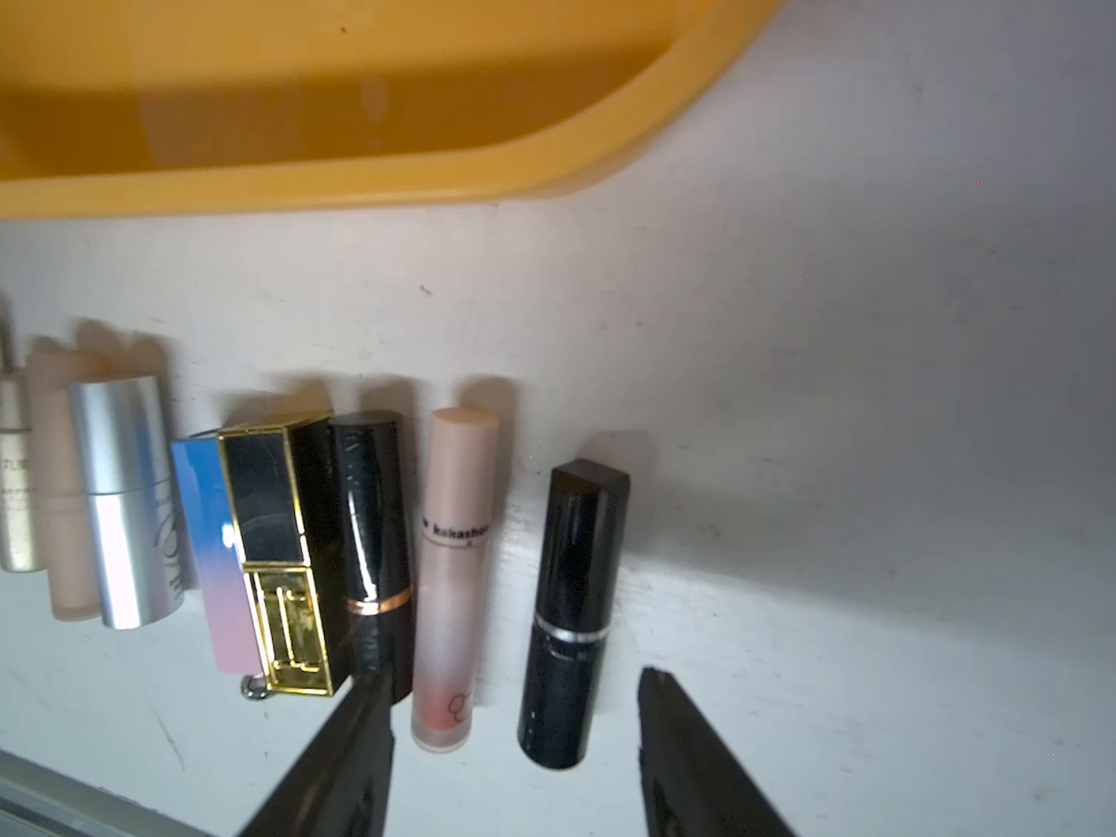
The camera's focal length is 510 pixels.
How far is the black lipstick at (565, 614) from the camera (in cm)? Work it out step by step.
Actual span ≈ 1.9 cm
Edge pixels: (533, 610), (610, 620)
Span in pixels = √((610 − 533)² + (620 − 610)²) = 78 px
Distance from the camera = focal length × actual span ÷ span in pixels = 510 × 1.9 ÷ 78 = 12.4 cm
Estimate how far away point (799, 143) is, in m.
0.114
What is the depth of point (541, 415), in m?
0.140
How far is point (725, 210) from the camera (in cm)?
12.0
